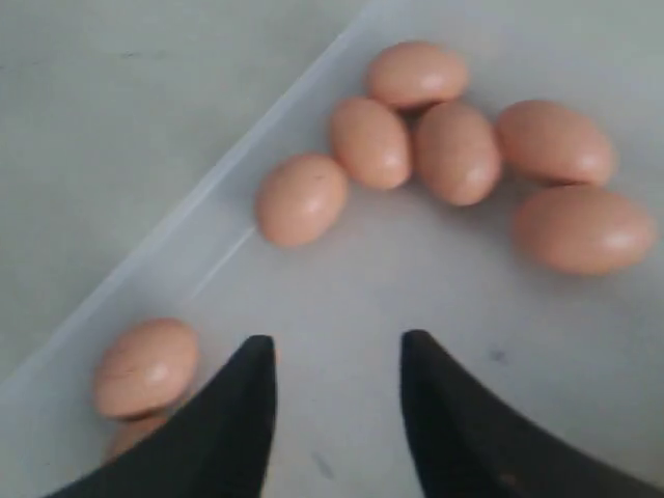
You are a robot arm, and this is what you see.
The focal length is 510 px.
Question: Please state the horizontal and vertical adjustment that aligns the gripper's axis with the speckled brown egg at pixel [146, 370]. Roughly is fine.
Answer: left 9 centimetres / down 7 centimetres

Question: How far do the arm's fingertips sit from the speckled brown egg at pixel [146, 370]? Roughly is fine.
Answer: 15 centimetres

